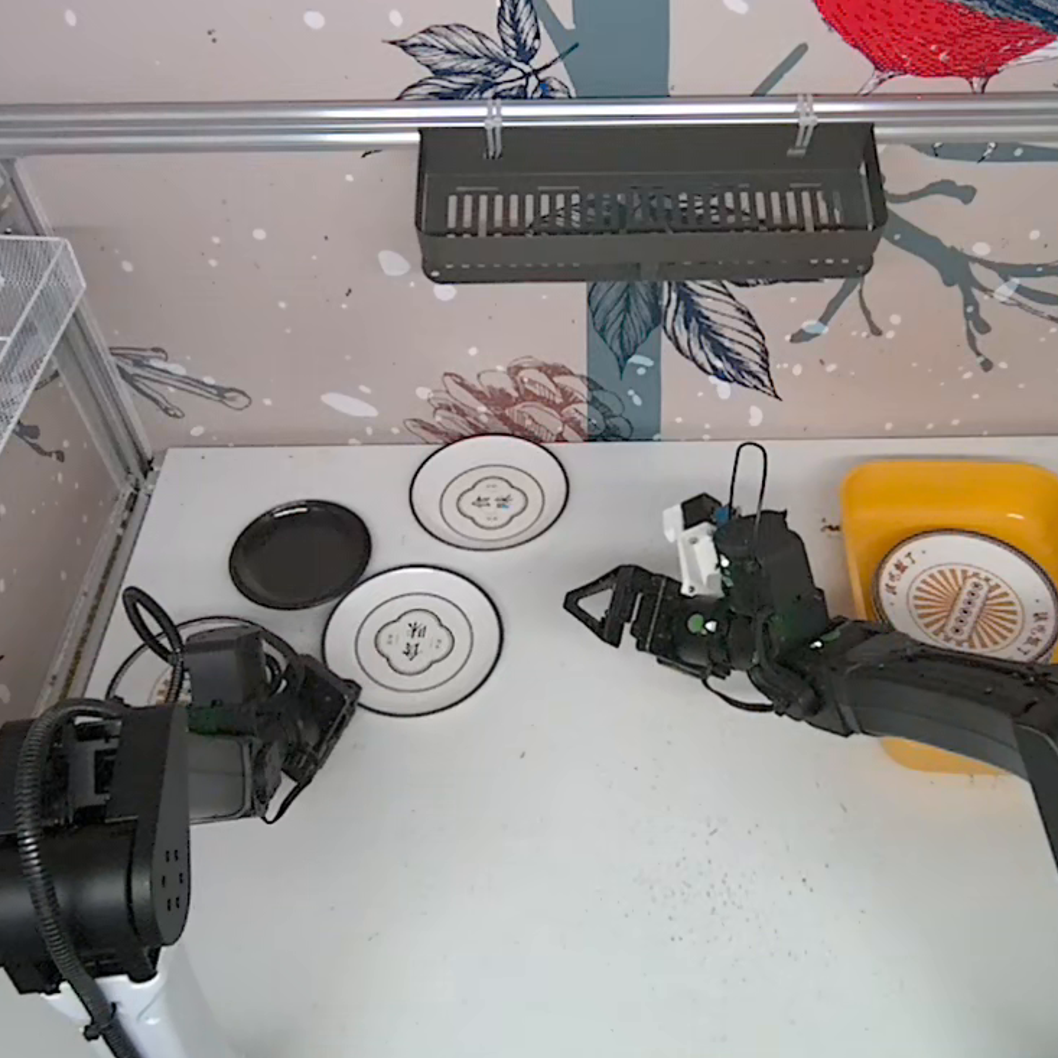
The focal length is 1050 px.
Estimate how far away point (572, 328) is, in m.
1.146
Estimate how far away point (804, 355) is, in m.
1.180
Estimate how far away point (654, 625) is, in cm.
83.8
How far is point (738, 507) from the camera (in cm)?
88.4
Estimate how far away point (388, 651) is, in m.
1.044
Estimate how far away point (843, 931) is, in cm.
87.3
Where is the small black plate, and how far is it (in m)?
(299, 553), 1.127 m
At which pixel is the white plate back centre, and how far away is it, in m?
(474, 492), 1.184 m
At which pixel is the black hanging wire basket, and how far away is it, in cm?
(746, 214), 106.6 cm
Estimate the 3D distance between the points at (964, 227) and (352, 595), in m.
0.721
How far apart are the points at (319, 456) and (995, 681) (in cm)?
84.8
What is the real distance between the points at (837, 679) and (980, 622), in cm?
38.8
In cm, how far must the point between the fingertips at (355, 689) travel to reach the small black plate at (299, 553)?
19.2
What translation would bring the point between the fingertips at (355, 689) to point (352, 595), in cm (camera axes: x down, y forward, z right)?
-8.8, 5.5, -1.5
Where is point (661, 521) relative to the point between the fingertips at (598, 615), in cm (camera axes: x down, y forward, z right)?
-8.3, -3.4, 5.4
